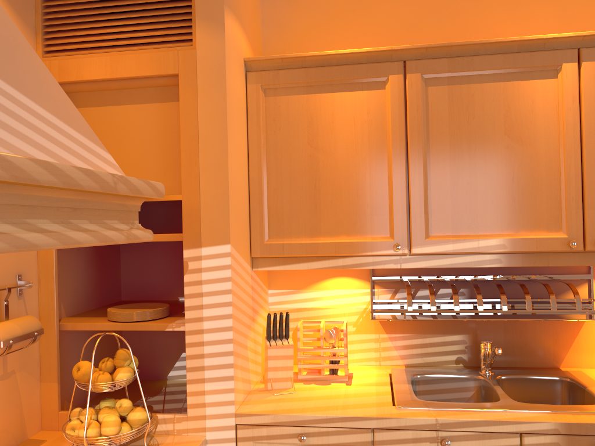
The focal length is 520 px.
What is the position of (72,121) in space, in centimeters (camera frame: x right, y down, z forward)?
(-44, -20, 101)

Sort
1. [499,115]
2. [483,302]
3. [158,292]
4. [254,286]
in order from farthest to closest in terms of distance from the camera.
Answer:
[158,292] → [483,302] → [254,286] → [499,115]

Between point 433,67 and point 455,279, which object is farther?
point 455,279

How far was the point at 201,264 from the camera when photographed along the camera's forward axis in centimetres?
172

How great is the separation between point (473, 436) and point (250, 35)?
167cm

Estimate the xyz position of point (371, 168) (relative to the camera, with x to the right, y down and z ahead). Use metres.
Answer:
(0.27, -0.20, 1.92)

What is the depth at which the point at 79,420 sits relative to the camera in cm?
155

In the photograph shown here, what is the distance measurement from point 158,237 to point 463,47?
1.28 meters

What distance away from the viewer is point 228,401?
5.60 ft

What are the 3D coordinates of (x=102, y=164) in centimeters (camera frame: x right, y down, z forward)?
(-39, -12, 104)

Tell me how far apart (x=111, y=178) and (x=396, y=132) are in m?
1.22

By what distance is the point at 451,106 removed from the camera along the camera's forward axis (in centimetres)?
187

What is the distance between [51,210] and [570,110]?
1.71m

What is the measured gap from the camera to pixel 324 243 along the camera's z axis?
6.34ft

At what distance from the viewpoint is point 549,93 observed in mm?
1826

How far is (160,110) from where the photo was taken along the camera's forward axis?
5.96 ft

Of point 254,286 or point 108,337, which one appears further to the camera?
point 108,337

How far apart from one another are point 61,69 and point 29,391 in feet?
3.66

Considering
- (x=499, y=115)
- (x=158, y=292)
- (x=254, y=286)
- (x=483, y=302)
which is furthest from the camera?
(x=158, y=292)

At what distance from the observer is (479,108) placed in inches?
73.2

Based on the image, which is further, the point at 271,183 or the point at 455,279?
the point at 455,279

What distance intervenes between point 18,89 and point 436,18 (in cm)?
181

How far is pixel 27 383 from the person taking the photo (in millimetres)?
1741
